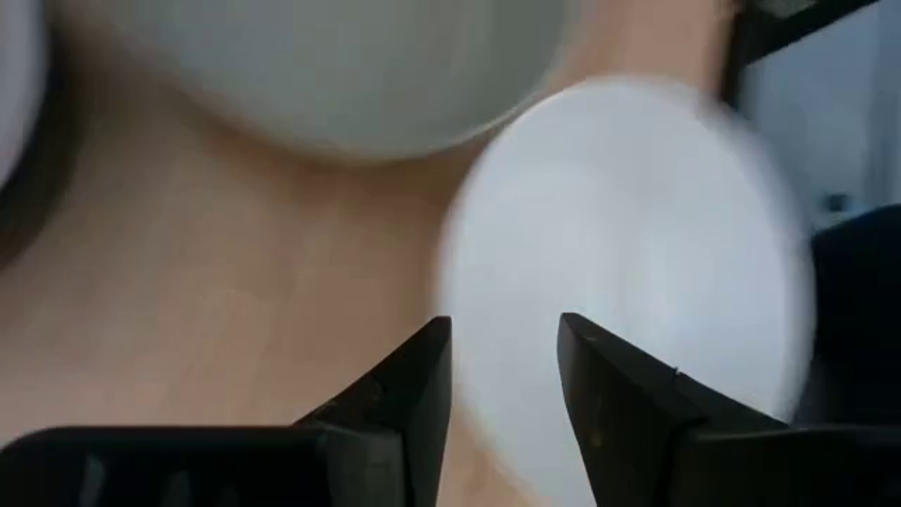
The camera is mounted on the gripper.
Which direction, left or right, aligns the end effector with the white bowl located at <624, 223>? right
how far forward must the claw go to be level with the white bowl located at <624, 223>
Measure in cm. 11.8
